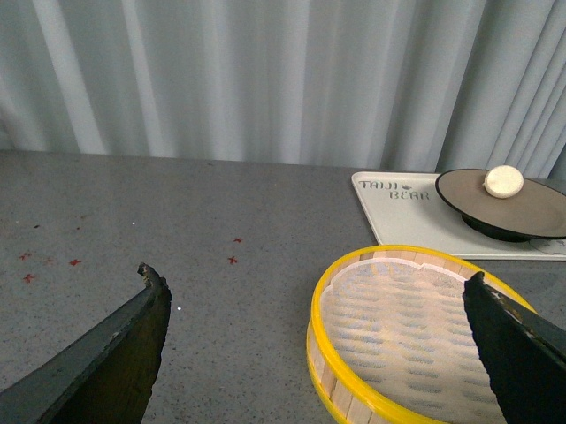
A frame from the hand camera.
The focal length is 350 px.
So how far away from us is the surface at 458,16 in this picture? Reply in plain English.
Around 0.588 m.
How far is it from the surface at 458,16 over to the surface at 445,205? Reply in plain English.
Best guess: 0.323 m.
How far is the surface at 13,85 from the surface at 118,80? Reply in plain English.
~0.210 m
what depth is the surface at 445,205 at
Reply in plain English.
The camera is 0.651 m from the surface at 445,205.
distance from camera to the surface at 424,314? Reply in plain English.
The camera is 0.385 m from the surface at 424,314.
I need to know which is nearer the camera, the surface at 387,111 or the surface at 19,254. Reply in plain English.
I'd say the surface at 19,254.
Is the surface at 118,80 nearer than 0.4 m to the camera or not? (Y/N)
N
